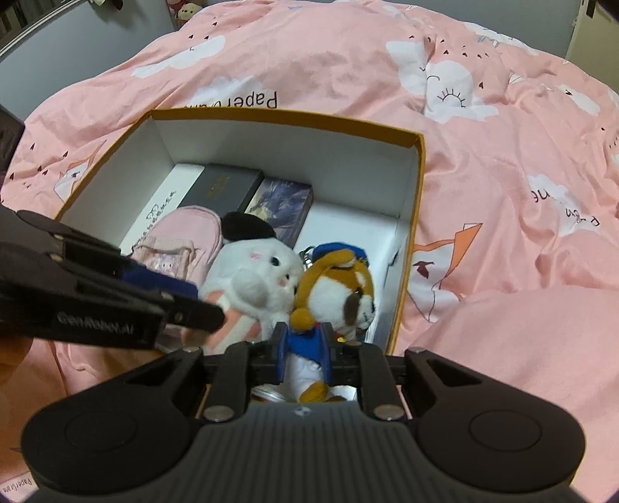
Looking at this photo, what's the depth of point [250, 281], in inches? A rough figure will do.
7 in
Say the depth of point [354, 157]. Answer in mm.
247 mm
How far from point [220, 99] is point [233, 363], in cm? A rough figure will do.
41 cm
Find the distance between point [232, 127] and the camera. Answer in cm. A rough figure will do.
26 cm
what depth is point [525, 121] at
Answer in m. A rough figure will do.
0.34 m
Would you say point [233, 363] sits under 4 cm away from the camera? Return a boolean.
false
